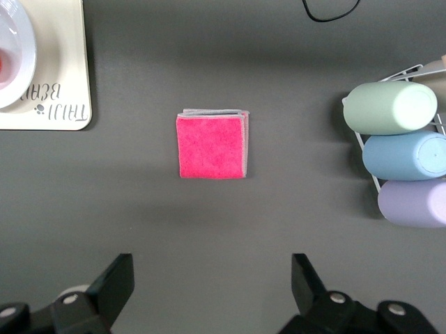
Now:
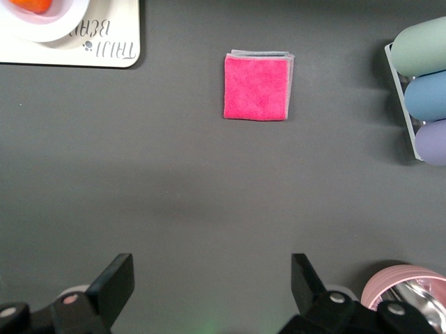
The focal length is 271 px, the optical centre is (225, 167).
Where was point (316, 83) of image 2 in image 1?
[273, 139]
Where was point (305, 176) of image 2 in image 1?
[270, 233]
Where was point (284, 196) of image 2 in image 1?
[250, 254]
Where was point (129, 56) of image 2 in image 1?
[82, 118]
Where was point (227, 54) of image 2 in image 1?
[178, 115]
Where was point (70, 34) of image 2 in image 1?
[21, 98]
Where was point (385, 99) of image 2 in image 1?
[347, 151]
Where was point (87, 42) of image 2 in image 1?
[39, 106]
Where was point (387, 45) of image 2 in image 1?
[344, 98]
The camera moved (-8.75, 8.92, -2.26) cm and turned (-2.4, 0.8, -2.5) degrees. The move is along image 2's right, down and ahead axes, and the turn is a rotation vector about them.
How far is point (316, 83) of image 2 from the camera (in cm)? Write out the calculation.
In image 1: (273, 139)
Lens distortion: small
Without the rotation = (273, 139) rotated by (2.4, -0.8, 2.5) degrees = (271, 130)
Disparity in y = 130 - 83 = 47 px
Pixels from centre = 130 - 167 = -37 px
Depth = (focal length * move down - pixels from centre * move ahead) / disparity = (271 * 8.92 - (-37) * (-2.26)) / 47 = (2417.32 - 83.62) / 47 = 2333.7 / 47 = 49.7 cm
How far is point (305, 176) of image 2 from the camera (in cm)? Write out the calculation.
In image 1: (270, 233)
Lens distortion: small
Without the rotation = (270, 233) rotated by (2.4, -0.8, 2.5) degrees = (263, 223)
Disparity in y = 223 - 176 = 47 px
Pixels from centre = 223 - 167 = 56 px
Depth = (focal length * move down - pixels from centre * move ahead) / disparity = (271 * 8.92 - 56 * (-2.26)) / 47 = (2417.32 - (-126.56)) / 47 = 2543.88 / 47 = 54.1 cm
